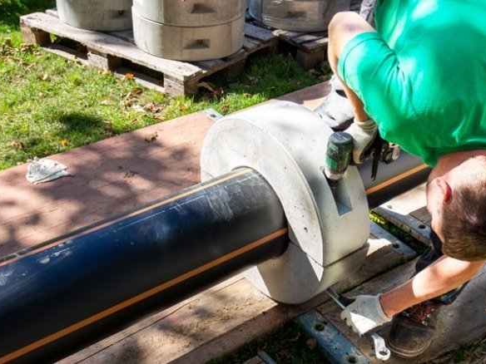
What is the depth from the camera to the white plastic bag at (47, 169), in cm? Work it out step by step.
Edge pixels: (25, 175), (67, 167)
True span parallel to the image plane ≈ 21.9 cm
Span in the image = √((67 − 25)² + (175 − 167)²) = 43 px
Focal length ≈ 640 px
Distance = focal length × true span / span in the image = 640 × 21.9 / 43 = 326.0 cm
